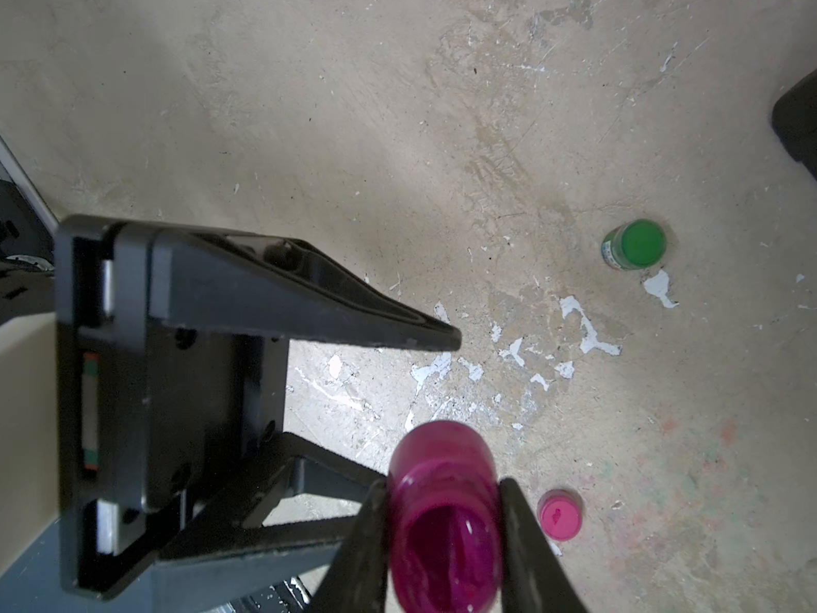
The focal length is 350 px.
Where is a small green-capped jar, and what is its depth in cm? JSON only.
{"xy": [635, 245], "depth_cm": 24.9}
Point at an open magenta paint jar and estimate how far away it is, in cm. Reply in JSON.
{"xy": [442, 466], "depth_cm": 8.3}
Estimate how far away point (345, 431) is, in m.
0.294
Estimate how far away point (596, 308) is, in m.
0.286
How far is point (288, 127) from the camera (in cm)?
29.5
